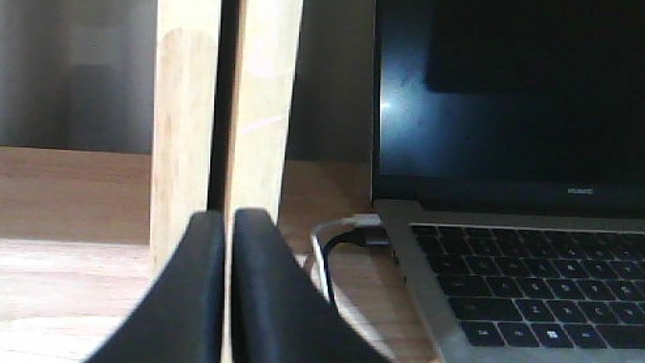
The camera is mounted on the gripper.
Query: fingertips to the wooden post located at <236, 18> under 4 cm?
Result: nope
